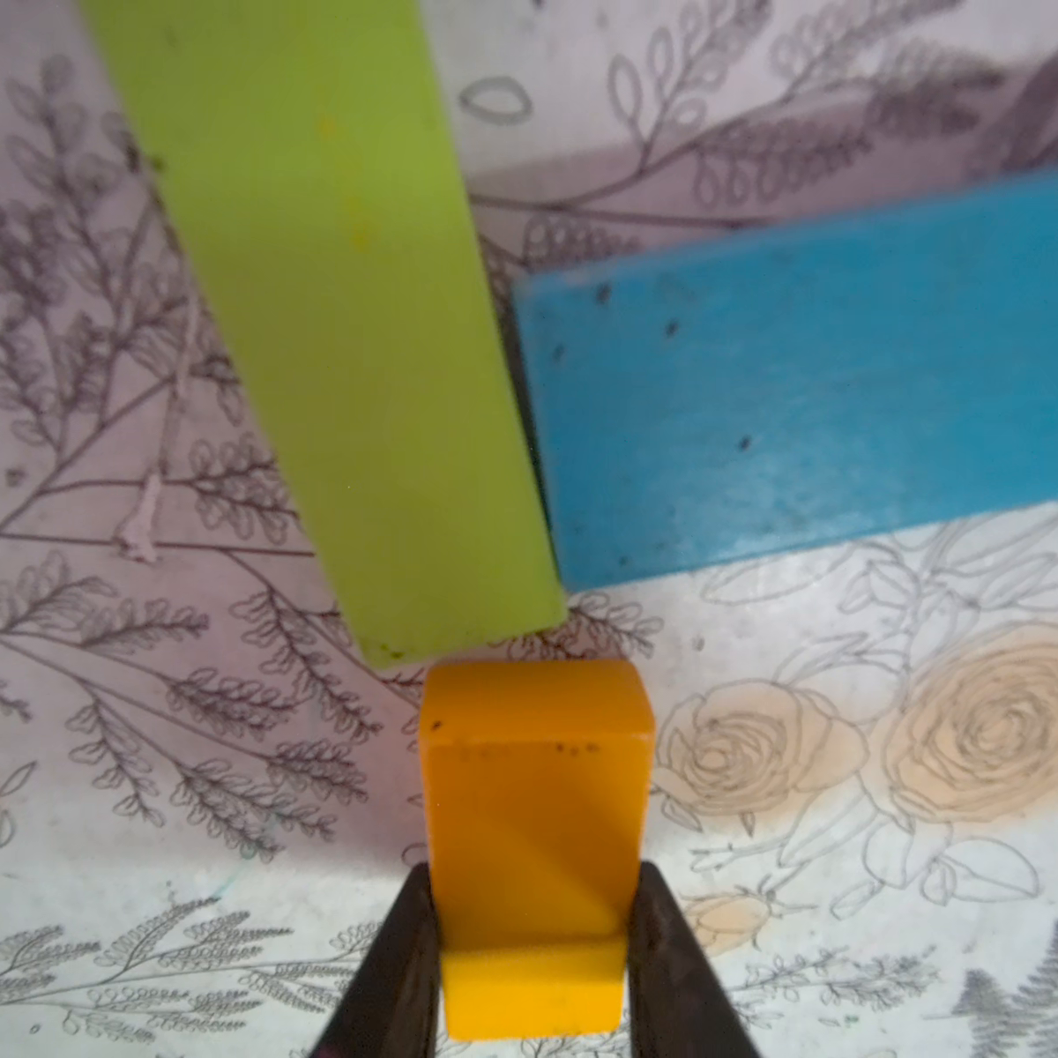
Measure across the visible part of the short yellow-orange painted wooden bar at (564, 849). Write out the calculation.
Real size ≈ 2.8 cm
Edge pixels: (429, 853), (640, 847)
Size in the image = sqrt((640 - 429)^2 + (853 - 847)^2) = 211 px
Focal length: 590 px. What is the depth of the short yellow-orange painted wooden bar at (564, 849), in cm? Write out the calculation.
Depth = focal length * real size / size in the image = 590 * 2.8 / 211 = 7.8 cm
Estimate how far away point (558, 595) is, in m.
0.063
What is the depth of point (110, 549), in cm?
7.0
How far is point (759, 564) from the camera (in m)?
0.077
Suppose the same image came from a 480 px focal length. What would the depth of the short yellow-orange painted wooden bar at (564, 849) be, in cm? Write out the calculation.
Depth = focal length * real size / size in the image = 480 * 2.8 / 211 = 6.4 cm
